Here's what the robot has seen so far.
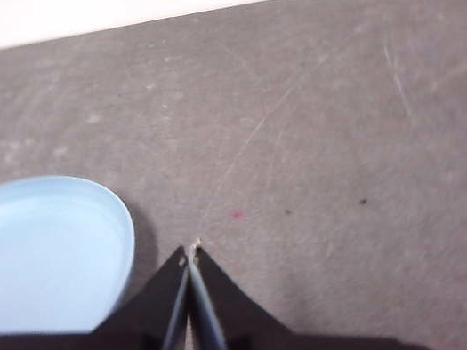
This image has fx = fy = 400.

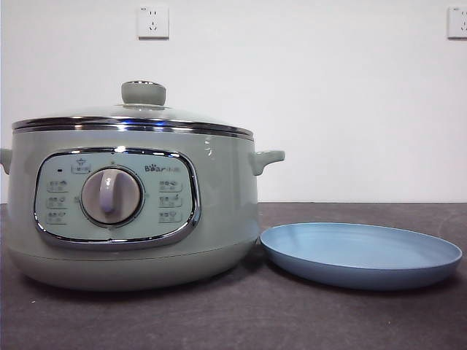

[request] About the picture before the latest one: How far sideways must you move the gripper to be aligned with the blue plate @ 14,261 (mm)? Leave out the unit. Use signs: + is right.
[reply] -131
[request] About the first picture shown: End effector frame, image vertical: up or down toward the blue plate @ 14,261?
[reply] down
